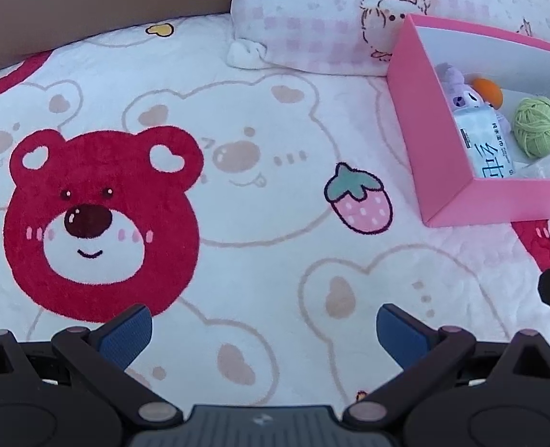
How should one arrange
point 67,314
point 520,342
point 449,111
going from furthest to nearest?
point 67,314 → point 449,111 → point 520,342

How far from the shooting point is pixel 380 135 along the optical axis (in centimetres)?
37.9

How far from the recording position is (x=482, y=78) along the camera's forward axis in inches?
15.64

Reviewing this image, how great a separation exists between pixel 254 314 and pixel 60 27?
0.449 metres

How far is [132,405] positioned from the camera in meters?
0.061

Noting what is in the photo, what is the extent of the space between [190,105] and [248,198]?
13.2cm

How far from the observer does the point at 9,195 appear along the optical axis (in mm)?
330

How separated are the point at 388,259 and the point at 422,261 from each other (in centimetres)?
3.5

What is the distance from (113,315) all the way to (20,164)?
22.5 centimetres

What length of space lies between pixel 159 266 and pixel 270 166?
0.148 m

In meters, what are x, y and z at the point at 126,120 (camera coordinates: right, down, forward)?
(-0.167, -0.117, 0.371)

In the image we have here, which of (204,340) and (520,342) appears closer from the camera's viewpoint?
(520,342)

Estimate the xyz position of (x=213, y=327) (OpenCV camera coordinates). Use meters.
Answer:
(-0.052, 0.089, 0.296)

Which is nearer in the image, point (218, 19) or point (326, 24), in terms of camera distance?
point (326, 24)

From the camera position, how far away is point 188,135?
369 mm

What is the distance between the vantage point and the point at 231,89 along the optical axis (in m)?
0.392

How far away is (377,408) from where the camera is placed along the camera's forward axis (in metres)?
0.062

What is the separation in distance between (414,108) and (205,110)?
22.5 centimetres

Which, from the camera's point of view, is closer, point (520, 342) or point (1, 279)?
point (520, 342)

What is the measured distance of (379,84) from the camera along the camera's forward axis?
40.8 centimetres

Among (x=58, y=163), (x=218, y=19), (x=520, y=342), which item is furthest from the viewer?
(x=218, y=19)

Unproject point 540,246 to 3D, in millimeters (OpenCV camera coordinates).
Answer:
(311, 26, 334)

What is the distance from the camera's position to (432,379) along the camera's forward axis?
2.81 inches
